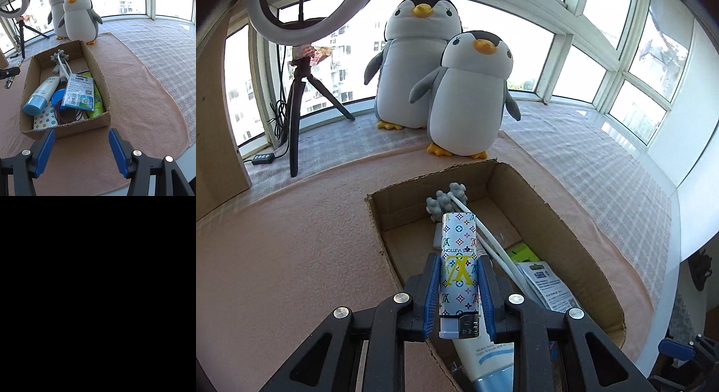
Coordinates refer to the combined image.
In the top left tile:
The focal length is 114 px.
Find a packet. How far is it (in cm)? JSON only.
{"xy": [80, 91], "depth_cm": 22.8}
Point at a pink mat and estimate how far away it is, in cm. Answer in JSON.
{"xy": [145, 93], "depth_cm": 24.0}
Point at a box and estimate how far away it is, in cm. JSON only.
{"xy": [66, 129], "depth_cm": 18.2}
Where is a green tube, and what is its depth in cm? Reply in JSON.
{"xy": [96, 102], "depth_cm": 22.0}
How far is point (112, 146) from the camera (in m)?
0.099
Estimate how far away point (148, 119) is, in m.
0.206
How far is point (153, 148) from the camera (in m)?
0.172
